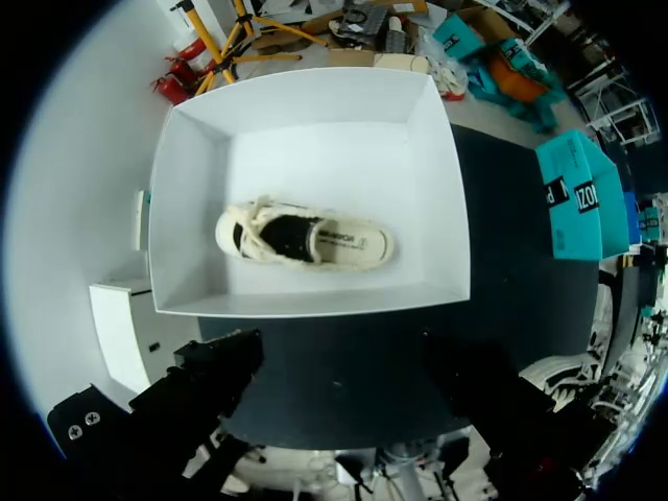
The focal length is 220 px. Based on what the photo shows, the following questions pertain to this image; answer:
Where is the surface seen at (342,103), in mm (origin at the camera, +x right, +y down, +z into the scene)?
(-2, -240, 281)

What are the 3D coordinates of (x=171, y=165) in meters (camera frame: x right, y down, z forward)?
(-0.248, -0.135, 0.224)

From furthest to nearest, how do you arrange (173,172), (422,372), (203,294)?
(422,372) > (203,294) > (173,172)

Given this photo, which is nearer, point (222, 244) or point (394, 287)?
point (222, 244)

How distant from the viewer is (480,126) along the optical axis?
1.100 meters

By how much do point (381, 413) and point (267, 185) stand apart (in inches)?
18.58

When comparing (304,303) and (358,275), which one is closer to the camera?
(304,303)

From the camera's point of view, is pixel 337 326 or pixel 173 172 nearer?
pixel 173 172

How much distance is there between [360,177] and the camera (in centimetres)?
34.1

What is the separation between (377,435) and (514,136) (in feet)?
6.423

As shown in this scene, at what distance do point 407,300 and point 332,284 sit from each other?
5.36 inches

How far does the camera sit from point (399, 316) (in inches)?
13.69

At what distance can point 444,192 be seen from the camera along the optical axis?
0.248 metres

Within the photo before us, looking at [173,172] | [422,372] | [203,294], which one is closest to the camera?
[173,172]

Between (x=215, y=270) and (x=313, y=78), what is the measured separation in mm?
339

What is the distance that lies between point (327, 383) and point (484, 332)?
0.317 metres

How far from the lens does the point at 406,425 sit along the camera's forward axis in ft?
1.159

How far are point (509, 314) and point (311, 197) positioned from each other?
45.3 centimetres

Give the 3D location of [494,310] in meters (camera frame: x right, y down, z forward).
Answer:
(0.296, 0.102, 0.354)

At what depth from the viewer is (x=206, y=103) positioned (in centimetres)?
21.6

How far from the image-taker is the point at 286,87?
226 millimetres

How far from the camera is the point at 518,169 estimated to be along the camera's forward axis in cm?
35.2

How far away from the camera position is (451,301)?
0.207 m
